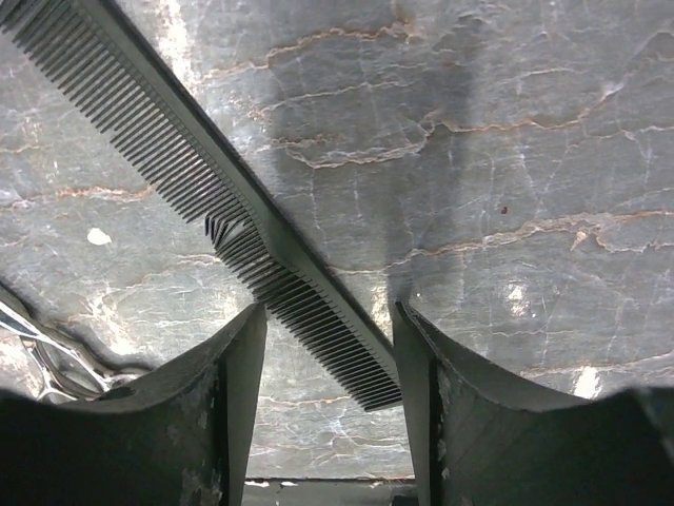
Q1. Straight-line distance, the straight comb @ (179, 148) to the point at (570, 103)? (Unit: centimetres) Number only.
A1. 10.8

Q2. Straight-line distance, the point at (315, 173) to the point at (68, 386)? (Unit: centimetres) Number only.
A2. 14.0

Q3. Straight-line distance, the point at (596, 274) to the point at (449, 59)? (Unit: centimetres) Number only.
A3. 9.1

